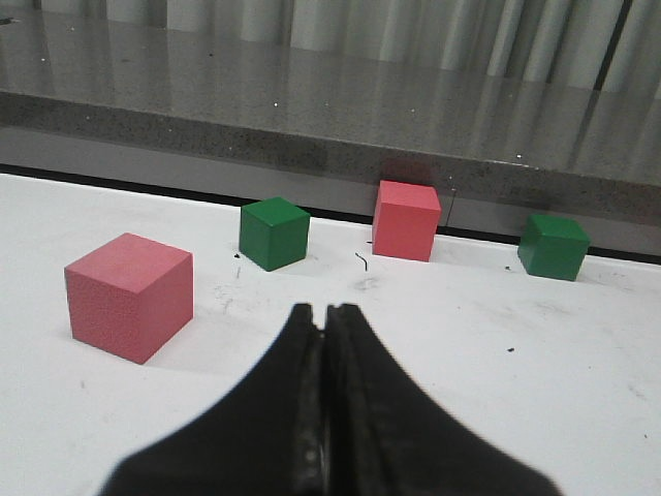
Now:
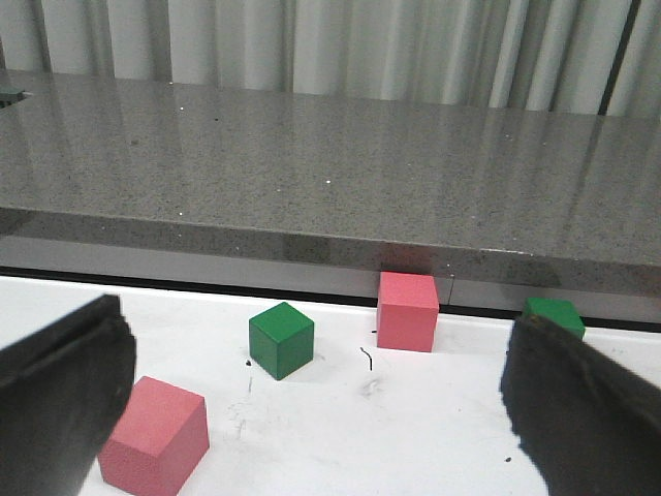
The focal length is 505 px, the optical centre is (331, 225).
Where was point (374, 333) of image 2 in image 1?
[370, 243]
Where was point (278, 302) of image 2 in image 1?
hidden
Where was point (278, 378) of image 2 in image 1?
[268, 269]
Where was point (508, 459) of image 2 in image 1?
[511, 349]
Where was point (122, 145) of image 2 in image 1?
[111, 60]
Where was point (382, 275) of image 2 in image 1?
[381, 183]
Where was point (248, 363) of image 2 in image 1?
[237, 256]
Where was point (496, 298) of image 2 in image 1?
[497, 222]
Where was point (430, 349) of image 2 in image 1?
[427, 259]
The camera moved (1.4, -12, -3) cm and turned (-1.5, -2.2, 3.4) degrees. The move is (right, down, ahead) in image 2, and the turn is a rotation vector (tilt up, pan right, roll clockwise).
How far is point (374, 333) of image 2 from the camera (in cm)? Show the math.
In image 1: (370, 243)
Lens distortion: small
With the camera's turn undone = (370, 243) rotated by (1.5, 2.2, -3.4) degrees = (390, 227)
Parallax in y = 227 - 333 = -106 px
Pixels from centre = 227 - 225 = 2 px
Depth = (focal length * move down - pixels from centre * move ahead) / parallax = (505 * (-12) - 2 * (-3)) / (-106) = (-6060 - (-6)) / (-106) = -6054 / (-106) = 57.1 cm
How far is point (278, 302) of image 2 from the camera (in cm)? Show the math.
In image 1: hidden, so can't triangulate
Estimated depth: about 61.3 cm
